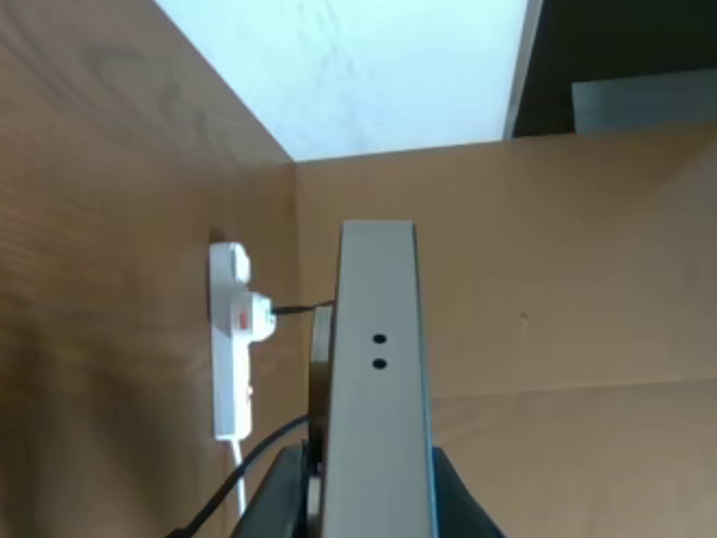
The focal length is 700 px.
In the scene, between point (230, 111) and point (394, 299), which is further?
point (230, 111)

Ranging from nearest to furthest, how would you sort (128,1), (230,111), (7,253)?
1. (7,253)
2. (128,1)
3. (230,111)

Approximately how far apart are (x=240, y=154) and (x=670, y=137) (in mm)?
692

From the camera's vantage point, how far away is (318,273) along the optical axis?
46.69 inches

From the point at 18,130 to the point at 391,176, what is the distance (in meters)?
0.802

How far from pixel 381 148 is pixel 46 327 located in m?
0.798

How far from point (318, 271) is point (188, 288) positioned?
0.488 meters

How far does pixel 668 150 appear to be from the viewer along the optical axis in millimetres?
1109

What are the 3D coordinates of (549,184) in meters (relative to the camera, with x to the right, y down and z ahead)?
(0.314, -0.139, 1.137)

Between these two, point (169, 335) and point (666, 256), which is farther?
point (666, 256)

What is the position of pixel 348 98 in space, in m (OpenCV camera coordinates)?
(-0.013, -0.233, 0.950)

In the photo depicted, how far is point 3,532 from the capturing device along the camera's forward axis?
0.403m

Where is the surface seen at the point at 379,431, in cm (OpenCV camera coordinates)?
(0.3, 1.9, 8.6)

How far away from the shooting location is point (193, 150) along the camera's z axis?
74.8 cm

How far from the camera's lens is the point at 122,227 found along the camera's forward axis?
0.570 metres

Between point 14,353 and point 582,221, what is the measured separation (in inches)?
35.69

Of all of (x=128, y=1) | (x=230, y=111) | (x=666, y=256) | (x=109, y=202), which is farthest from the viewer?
(x=666, y=256)

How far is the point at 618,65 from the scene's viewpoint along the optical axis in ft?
3.447

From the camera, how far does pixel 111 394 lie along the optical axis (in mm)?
534

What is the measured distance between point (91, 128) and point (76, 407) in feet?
0.671

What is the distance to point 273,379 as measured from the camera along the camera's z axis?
983mm

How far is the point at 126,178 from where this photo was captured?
584 mm

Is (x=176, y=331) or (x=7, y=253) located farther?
(x=176, y=331)
